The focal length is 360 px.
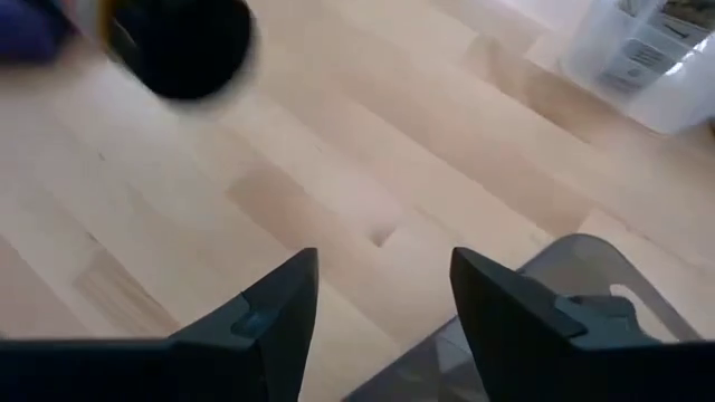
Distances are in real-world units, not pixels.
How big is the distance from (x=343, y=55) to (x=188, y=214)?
0.211 m

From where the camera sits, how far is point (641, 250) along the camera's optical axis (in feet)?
0.949

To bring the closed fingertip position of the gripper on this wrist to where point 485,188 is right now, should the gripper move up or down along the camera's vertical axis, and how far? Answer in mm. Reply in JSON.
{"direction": "up", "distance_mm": 27}

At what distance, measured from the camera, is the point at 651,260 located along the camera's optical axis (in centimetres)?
28.6

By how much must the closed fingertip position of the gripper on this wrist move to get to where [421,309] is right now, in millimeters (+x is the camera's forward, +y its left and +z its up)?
(170, -39, -68)

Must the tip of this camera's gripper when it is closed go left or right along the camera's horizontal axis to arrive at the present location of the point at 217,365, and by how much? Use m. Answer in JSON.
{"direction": "left", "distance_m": 0.029}

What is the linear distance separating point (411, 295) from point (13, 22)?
43.2cm

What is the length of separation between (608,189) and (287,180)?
0.277m

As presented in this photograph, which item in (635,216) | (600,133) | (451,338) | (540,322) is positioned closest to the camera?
(540,322)

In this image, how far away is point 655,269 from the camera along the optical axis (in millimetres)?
284

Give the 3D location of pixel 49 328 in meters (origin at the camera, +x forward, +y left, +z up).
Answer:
(0.282, 0.244, -0.104)

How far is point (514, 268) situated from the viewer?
0.942 feet

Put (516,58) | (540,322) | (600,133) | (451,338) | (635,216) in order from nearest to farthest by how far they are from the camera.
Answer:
(540,322)
(451,338)
(635,216)
(600,133)
(516,58)

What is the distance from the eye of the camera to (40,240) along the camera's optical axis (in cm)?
30.7

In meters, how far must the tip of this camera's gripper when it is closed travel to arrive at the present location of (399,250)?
0.188

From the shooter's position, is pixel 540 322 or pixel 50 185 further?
pixel 50 185

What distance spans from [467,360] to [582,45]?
29.3 cm

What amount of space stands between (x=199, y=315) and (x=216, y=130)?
0.540ft

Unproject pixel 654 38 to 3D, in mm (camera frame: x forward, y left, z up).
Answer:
(265, -221, 118)

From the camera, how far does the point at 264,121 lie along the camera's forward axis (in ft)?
1.104

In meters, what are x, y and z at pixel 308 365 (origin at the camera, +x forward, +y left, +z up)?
(0.268, 0.037, -0.126)

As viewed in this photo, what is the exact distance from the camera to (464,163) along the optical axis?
31.8 cm

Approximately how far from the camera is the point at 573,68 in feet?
1.118

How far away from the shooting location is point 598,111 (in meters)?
0.331

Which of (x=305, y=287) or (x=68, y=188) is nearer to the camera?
(x=305, y=287)

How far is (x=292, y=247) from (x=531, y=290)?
0.242 meters

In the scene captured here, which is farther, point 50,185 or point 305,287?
point 50,185
